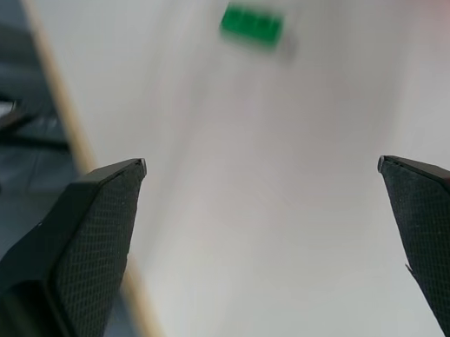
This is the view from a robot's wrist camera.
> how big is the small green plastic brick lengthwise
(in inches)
approximately 1.4 inches
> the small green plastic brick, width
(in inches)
approximately 0.7 inches
